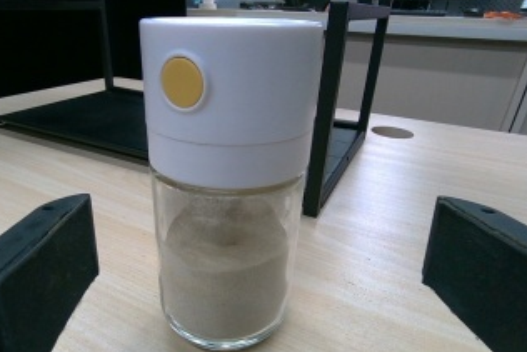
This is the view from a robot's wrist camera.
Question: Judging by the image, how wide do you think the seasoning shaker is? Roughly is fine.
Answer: 5 centimetres.

